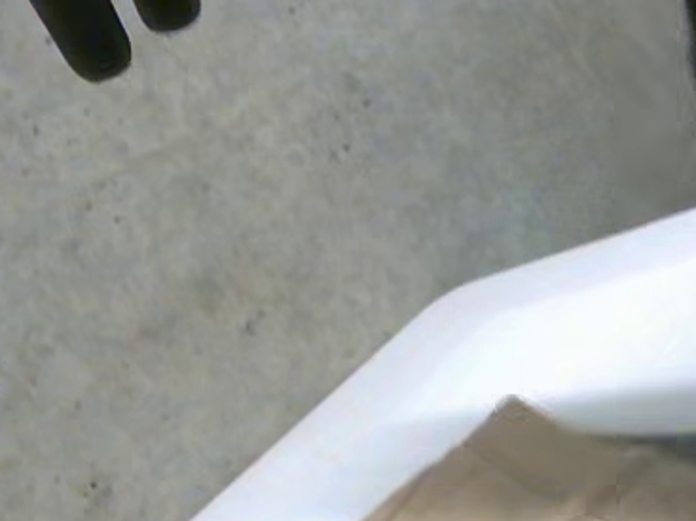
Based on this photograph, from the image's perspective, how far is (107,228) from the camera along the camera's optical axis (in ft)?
2.285

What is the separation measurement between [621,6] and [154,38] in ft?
2.953

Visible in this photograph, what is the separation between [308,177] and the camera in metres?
0.834

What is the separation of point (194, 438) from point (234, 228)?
8.29 inches

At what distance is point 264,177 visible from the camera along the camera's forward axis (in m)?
0.803

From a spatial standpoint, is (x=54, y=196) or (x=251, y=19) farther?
(x=251, y=19)

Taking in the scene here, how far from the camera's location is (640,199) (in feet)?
3.849

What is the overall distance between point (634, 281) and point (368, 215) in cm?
37.8

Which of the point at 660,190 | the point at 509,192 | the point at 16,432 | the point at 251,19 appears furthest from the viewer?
the point at 660,190

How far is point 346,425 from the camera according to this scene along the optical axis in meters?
0.670

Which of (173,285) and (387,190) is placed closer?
(173,285)

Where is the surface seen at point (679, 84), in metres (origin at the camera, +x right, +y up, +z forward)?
(0.619, 0.329, 1.344)

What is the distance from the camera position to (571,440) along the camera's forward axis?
0.359 metres

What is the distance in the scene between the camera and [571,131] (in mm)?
1118

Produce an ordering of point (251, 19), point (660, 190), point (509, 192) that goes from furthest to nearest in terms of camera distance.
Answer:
point (660, 190)
point (509, 192)
point (251, 19)

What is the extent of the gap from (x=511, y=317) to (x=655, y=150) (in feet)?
2.438

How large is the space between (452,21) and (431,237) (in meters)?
0.335

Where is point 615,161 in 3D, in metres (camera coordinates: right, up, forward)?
(0.426, 0.157, 1.162)

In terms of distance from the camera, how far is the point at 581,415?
408mm

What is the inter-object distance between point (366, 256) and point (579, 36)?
618 mm

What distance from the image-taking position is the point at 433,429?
20.87 inches

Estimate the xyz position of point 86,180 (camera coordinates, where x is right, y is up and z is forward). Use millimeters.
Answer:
(-242, 75, 696)

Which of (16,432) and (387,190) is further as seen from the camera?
(387,190)
